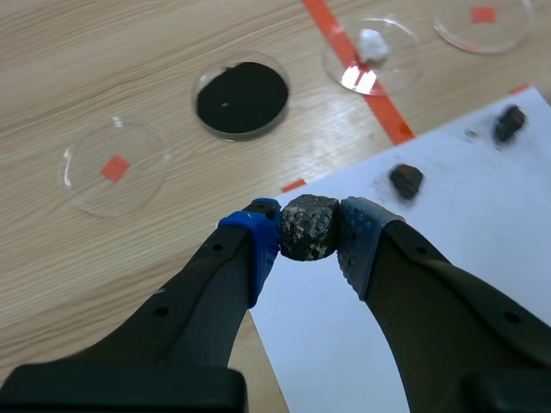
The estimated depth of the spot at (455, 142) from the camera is 283 millimeters.
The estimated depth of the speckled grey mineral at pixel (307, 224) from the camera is 132 millimeters.
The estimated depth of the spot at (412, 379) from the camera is 99 millimeters.
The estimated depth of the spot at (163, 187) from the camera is 285 millimeters.
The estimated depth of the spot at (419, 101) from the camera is 298 millimeters.
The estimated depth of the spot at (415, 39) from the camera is 320 millimeters.
